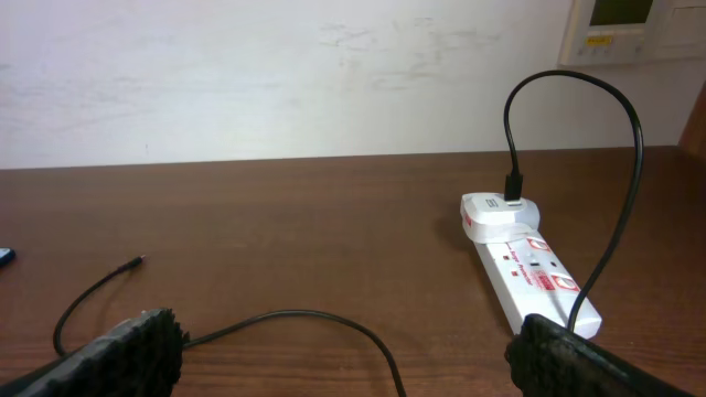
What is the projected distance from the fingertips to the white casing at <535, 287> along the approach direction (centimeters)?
17.4cm.
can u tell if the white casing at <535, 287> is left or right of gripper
Right.
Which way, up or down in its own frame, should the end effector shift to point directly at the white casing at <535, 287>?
Down.
